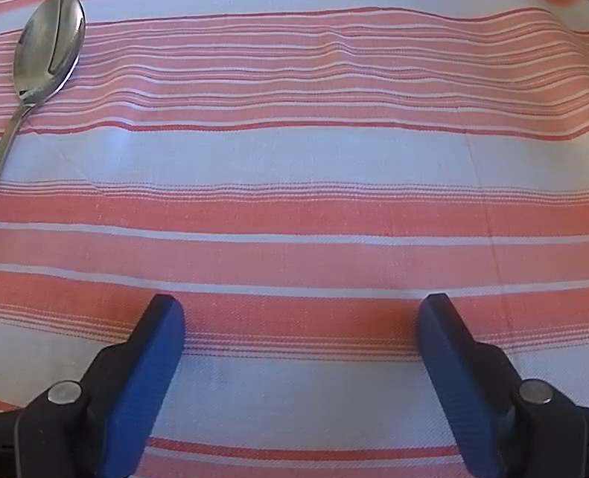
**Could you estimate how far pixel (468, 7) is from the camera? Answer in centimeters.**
~20.2 cm

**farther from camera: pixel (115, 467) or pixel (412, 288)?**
pixel (412, 288)

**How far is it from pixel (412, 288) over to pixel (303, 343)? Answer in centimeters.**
~3.5 cm

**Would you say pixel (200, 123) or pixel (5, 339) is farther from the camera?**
pixel (200, 123)

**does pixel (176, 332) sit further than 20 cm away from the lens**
no

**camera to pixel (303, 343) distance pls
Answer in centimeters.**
~12.1 cm

